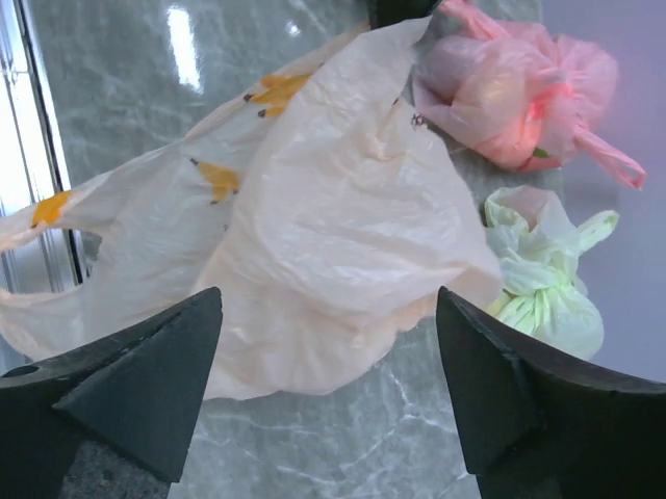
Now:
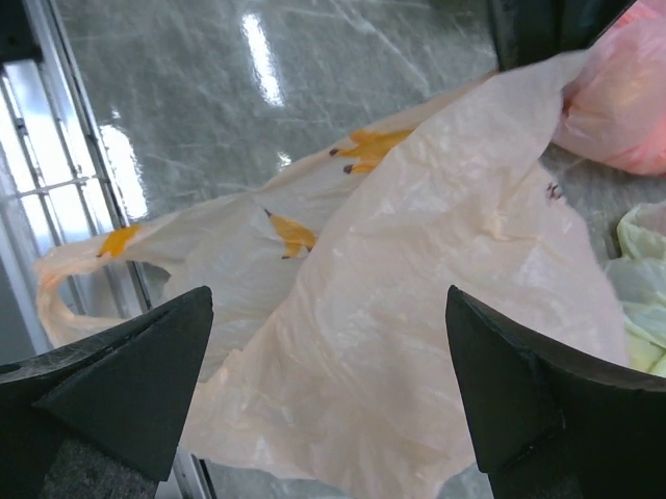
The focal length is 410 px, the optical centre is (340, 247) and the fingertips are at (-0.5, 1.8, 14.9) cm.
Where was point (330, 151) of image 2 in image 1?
[244, 96]
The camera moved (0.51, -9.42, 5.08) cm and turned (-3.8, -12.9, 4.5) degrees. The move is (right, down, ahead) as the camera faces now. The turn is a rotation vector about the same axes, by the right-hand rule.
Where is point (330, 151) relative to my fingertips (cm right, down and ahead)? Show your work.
Match in image 1: (244, 96)
Lens distortion: small
With the camera's turn undone = (244, 96) rotated by (3.8, 12.9, -4.5) degrees = (324, 74)
Shift in y = 74 - 151 = -77 px
Pixels from centre = 74 - 247 = -173 px
Depth = (focal length * move down - pixels from centre * move ahead) / shift = (410 * (-9.42) - (-173) * 5.08) / (-77) = (-3862.2 - (-878.84)) / (-77) = -2983.36 / (-77) = 38.7 cm
Right of the camera = (x - centre x) * depth / focal length = (330 - 340) * 38.7 / 410 = -0.9 cm
Down from the camera = (y - centre y) * depth / focal length = (151 - 247) * 38.7 / 410 = -9.1 cm
From the fingertips = (right, down, depth) - fingertips = (-0.9, -9.1, 38.7) - (-0.5, 1.8, 14.9) = (-0.4, -10.9, 23.8) cm
Is that point where the fingertips would close? no
